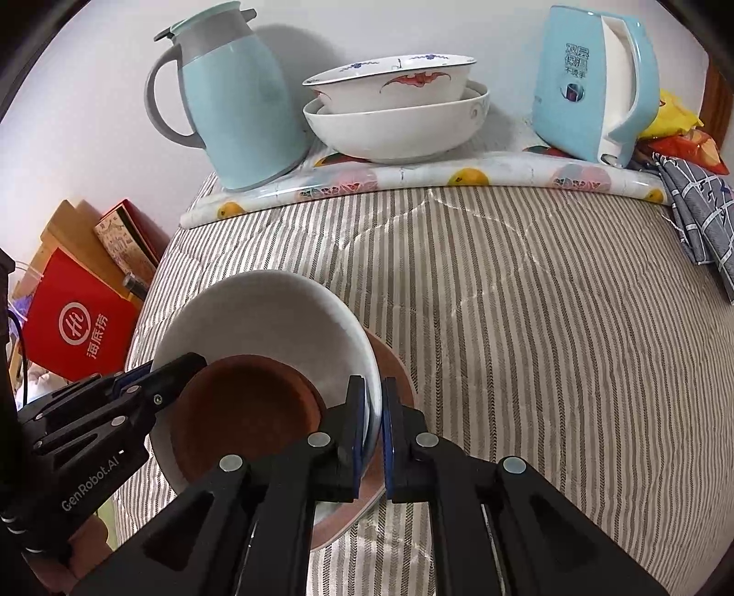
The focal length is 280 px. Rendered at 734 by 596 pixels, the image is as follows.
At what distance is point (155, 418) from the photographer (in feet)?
0.323

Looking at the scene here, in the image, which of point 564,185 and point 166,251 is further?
point 166,251

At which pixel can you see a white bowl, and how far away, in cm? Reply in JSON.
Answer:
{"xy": [262, 317], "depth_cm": 14.0}

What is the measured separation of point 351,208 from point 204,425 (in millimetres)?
210

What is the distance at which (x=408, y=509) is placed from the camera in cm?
13.0

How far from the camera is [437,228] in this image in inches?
8.51

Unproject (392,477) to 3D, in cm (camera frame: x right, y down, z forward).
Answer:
(0.6, 4.5, 6.8)

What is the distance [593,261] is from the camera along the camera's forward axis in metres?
0.177

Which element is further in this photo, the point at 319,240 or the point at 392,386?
the point at 319,240

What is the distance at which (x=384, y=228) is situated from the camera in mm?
227

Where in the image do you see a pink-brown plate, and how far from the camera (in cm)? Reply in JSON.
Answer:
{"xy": [395, 367], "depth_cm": 13.2}

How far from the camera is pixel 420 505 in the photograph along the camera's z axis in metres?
0.130

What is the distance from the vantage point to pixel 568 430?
13.0 cm

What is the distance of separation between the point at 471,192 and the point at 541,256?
87 mm

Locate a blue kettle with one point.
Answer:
(592, 78)

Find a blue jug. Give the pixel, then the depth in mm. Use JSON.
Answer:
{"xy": [239, 101], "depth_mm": 205}

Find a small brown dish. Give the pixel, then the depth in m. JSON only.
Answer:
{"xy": [248, 408], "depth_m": 0.118}

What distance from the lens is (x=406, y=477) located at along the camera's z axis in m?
0.068

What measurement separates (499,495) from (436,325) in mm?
128

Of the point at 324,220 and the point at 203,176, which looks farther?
the point at 203,176

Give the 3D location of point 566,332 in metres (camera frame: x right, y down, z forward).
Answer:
(0.131, 0.013, 0.158)

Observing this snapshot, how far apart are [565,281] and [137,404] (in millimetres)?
267

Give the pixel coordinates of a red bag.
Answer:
[78, 317]
